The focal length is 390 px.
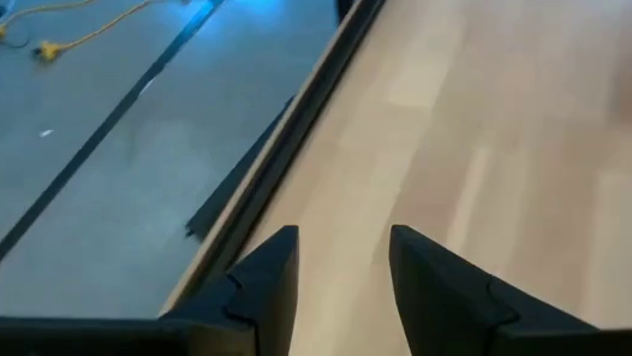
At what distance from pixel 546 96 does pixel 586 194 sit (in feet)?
0.34

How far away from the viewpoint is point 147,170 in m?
1.48

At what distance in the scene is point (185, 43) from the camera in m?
1.89

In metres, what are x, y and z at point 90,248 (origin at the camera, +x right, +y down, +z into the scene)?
(-0.795, 0.248, 1.325)

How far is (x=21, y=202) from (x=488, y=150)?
1744 mm

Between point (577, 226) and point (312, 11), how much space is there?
181.5 centimetres

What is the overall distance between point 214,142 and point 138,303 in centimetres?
64.4

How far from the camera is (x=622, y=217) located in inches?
11.72

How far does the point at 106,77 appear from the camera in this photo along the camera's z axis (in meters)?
1.82

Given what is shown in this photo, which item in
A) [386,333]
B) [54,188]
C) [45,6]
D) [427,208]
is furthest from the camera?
[45,6]

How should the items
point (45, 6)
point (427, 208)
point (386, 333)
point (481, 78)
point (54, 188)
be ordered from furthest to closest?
point (45, 6) → point (54, 188) → point (481, 78) → point (427, 208) → point (386, 333)

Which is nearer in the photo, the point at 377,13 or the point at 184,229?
the point at 377,13

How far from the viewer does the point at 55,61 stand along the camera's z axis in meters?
1.95

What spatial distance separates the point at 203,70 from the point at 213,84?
118 mm

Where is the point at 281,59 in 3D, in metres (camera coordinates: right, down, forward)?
(-0.155, -0.529, 1.729)

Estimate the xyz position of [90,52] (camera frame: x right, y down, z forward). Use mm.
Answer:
(-1173, -653, 1950)

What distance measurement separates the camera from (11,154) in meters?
1.63

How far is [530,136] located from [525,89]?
0.186 feet

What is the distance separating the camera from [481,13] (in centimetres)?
44.1

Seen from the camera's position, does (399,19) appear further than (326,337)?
Yes

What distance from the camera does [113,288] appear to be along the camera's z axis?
1237 mm

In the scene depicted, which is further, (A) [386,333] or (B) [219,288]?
(A) [386,333]

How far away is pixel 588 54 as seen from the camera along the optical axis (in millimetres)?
389
